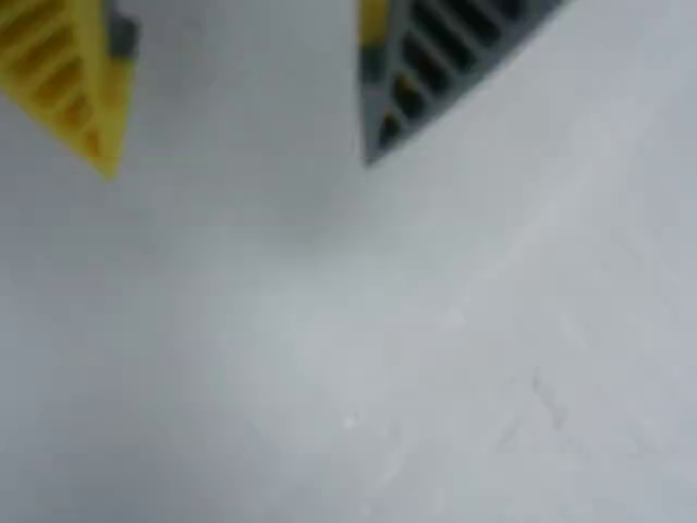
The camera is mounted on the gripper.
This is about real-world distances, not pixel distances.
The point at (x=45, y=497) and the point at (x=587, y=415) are 18.5 cm apart.
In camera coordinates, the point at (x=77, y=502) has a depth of 15.4 cm.
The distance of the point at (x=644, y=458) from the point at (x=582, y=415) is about 2.8 cm.
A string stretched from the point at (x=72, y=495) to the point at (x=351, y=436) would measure 9.0 cm.
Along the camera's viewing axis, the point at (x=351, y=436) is 16.8 cm out.
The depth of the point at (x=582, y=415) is 18.0 cm.
